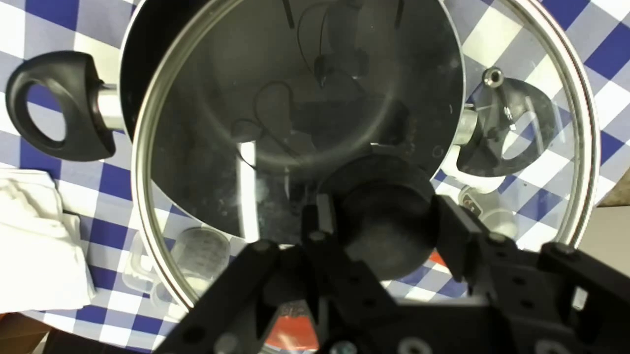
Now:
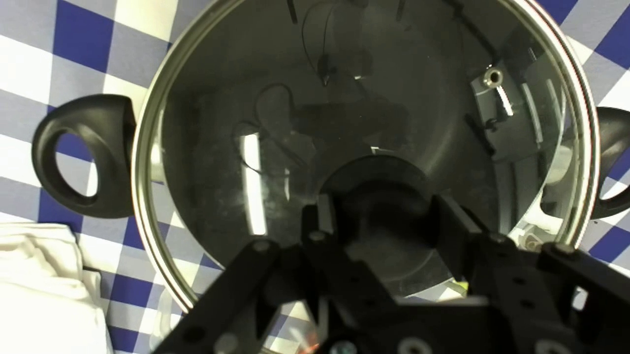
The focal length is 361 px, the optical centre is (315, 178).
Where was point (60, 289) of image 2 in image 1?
[41, 228]
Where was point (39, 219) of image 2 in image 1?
[21, 166]
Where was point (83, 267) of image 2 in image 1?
[63, 211]
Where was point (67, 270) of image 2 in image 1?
[48, 212]
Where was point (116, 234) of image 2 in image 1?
[92, 181]
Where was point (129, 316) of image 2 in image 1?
[107, 257]
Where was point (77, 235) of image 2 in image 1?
[56, 181]
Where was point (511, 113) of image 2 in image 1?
hidden
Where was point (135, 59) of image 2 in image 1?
[101, 19]
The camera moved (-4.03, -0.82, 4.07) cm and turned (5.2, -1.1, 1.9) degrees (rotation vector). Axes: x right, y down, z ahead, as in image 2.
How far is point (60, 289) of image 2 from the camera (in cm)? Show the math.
Match in image 1: (41, 228)
Lens distortion: small
With the camera's turn undone = (41, 228) rotated by (-5.2, 1.1, -1.9) degrees = (49, 270)
Shift in y = 270 − 289 = -19 px
Pixels from centre = 270 − 178 = 92 px
Depth = (focal length × move down − pixels from centre × move ahead) / shift = (361 × (-0.82) − 92 × 4.07) / (-19) = (-296.02 − 374.44) / (-19) = -670.46 / (-19) = 35.3 cm
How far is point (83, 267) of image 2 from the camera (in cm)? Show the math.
Match in image 1: (63, 211)
Lens distortion: small
With the camera's turn undone = (63, 211) rotated by (-5.2, 1.1, -1.9) degrees = (72, 252)
Shift in y = 252 − 267 = -15 px
Pixels from centre = 252 − 178 = 74 px
Depth = (focal length × move down − pixels from centre × move ahead) / shift = (361 × (-0.82) − 74 × 4.07) / (-15) = (-296.02 − 301.18) / (-15) = -597.2 / (-15) = 39.8 cm
